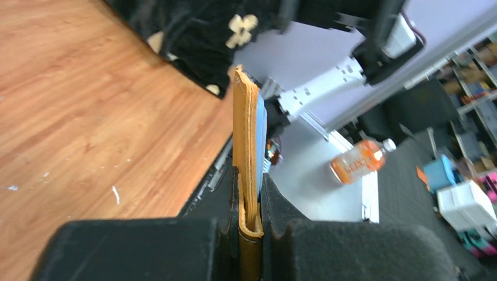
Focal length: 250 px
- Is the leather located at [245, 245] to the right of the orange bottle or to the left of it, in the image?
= left
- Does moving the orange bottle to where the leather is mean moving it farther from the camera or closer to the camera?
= closer
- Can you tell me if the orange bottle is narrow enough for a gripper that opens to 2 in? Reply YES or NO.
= NO
